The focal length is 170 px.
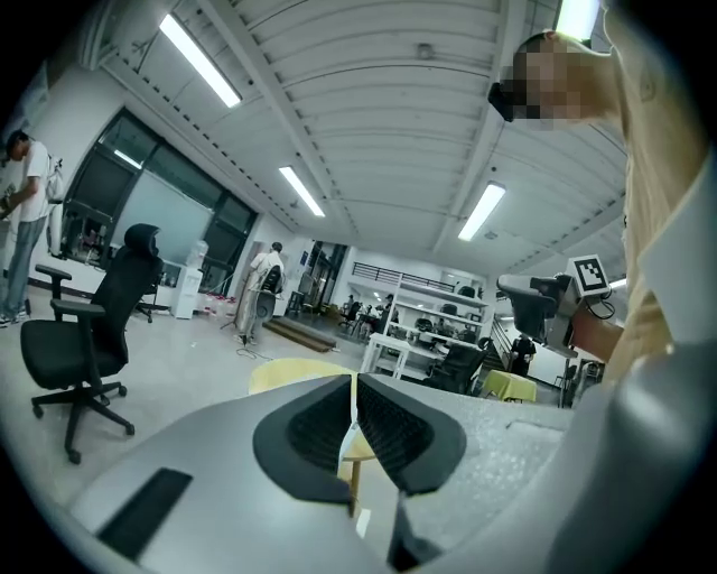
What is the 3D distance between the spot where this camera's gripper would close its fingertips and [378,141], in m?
2.403

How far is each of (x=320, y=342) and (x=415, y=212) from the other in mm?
3470

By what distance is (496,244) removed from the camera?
276.8 cm

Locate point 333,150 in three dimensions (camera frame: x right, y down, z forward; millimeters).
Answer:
(-336, -1887, 1974)

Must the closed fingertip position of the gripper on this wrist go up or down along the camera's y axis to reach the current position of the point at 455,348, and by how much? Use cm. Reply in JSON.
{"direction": "down", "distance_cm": 92.1}

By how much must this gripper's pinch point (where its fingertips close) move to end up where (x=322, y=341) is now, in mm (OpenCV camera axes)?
(-861, 1280, 3811)

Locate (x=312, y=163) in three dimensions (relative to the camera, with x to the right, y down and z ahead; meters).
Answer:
(-0.645, -1.749, 2.049)

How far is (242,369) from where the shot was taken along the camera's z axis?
5.447 feet

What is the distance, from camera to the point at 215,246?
10.292 feet

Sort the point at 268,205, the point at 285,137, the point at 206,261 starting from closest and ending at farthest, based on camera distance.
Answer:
the point at 285,137 < the point at 206,261 < the point at 268,205

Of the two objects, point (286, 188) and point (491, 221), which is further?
point (286, 188)

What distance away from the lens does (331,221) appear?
13.656 feet

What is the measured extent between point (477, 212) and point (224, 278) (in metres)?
5.236

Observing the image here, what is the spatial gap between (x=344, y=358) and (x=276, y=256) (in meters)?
2.585

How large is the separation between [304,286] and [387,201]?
382.6 cm

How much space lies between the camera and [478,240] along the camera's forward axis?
2.878 meters

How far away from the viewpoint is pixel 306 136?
1734mm

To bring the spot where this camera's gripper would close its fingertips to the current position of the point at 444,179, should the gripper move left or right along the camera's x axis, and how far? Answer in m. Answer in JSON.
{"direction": "right", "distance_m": 1.163}

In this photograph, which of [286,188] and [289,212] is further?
[289,212]

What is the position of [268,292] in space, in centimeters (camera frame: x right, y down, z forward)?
(-142.9, 9.4, 252.7)

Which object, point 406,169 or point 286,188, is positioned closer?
point 406,169

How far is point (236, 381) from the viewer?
1383mm

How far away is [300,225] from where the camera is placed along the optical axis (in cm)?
497.5

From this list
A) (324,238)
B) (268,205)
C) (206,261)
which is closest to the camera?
(206,261)

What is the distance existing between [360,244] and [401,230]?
121.4 centimetres

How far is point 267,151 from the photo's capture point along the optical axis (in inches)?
85.40

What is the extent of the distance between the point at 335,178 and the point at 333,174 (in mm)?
106
